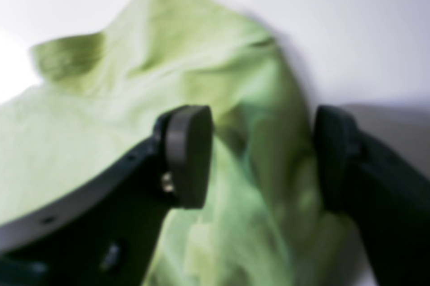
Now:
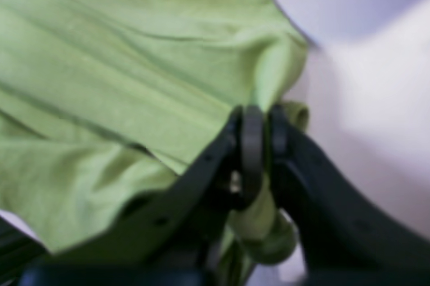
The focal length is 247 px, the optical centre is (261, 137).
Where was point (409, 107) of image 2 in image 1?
out of view
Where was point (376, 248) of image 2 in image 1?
on the gripper
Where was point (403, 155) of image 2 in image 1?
out of view
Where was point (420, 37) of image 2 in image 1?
out of view
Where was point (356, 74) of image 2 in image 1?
out of view
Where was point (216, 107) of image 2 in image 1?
out of view
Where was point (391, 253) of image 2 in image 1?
on the gripper
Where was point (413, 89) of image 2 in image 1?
out of view
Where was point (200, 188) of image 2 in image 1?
on the gripper
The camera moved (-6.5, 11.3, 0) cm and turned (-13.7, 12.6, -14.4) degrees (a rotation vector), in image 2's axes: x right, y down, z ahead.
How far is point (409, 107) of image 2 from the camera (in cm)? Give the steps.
In image 1: out of view, so can't triangulate
Depth ≈ 12.7 cm
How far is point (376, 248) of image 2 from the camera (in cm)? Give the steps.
In image 1: it moves with the camera, so can't triangulate
Depth ≈ 5.0 cm
